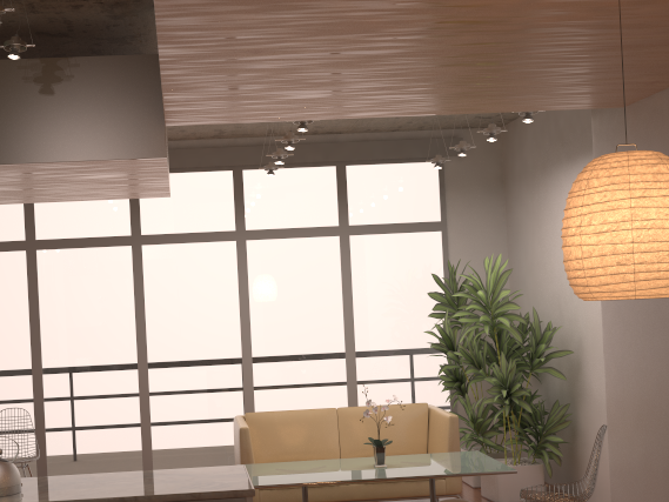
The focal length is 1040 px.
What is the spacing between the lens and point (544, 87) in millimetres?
5309

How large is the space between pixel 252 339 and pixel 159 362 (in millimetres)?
935

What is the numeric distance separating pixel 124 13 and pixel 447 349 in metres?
5.00

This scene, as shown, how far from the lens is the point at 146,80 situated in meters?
5.69

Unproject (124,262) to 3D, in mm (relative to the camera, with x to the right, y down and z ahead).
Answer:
(-2045, 113, 9956)

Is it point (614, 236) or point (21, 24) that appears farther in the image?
point (21, 24)

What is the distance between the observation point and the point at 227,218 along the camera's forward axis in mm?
10121

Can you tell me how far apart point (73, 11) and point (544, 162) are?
16.7 ft

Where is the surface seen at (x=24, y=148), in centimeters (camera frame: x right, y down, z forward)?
(-170, -56, 558)

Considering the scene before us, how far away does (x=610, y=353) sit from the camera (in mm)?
6365

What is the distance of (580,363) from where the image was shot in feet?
28.7

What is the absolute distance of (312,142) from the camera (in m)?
10.3

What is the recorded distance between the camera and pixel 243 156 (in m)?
10.1

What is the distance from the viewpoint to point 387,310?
10.3 metres

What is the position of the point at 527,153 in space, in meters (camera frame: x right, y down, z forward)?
(1.77, -0.89, 9.85)

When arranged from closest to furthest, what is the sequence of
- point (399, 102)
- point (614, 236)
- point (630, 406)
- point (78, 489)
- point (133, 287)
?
point (614, 236), point (78, 489), point (399, 102), point (630, 406), point (133, 287)

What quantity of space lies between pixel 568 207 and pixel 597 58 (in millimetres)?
1644

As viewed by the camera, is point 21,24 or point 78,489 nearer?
point 78,489

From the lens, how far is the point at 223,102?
16.9 feet

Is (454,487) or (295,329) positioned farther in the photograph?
(295,329)

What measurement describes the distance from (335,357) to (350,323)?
368mm

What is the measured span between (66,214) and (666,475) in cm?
625

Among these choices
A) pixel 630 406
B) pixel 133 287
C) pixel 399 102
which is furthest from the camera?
pixel 133 287
